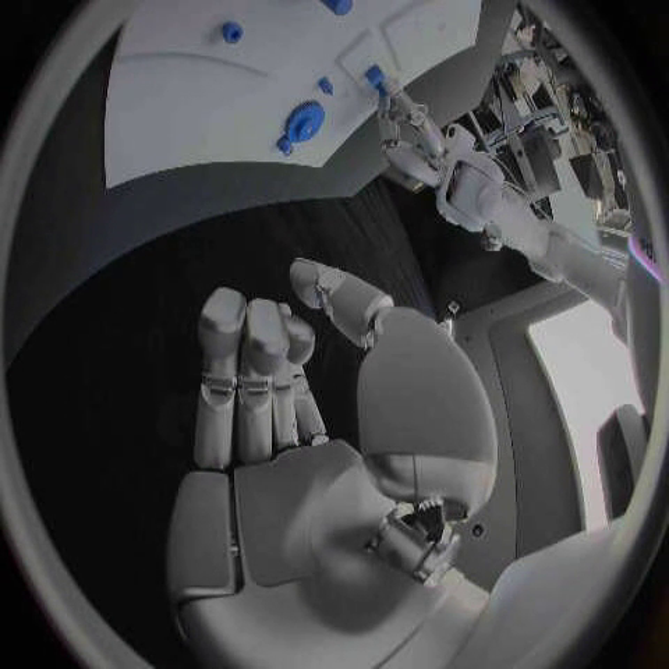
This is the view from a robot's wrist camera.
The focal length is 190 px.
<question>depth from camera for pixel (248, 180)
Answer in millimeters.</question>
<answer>approx. 268 millimeters</answer>
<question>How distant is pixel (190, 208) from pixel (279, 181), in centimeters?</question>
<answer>approx. 19.0 centimeters</answer>
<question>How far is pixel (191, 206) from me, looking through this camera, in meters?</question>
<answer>approx. 0.218 meters</answer>
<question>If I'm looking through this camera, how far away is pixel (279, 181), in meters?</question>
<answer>approx. 0.336 meters</answer>
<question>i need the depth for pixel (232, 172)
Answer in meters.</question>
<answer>approx. 0.222 meters</answer>
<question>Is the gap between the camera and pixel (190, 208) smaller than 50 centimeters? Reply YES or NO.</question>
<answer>YES</answer>
